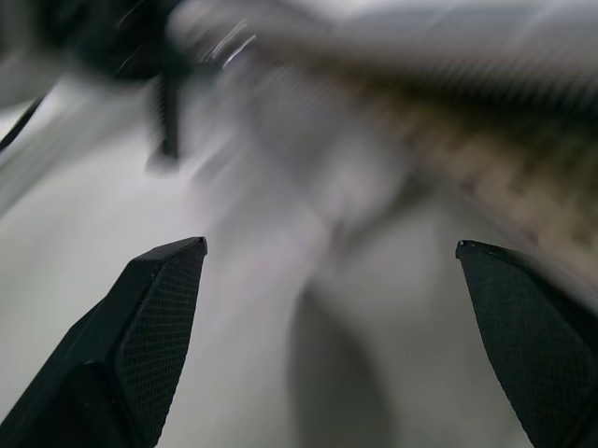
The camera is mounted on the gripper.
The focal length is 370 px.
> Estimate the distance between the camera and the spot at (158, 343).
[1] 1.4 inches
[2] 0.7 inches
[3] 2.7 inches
3
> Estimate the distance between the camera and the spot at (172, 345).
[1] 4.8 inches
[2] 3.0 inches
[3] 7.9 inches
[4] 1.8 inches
2
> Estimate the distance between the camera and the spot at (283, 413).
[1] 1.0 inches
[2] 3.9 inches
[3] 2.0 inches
2
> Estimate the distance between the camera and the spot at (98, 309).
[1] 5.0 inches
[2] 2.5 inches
2
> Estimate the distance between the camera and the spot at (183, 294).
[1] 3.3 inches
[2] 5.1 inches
1
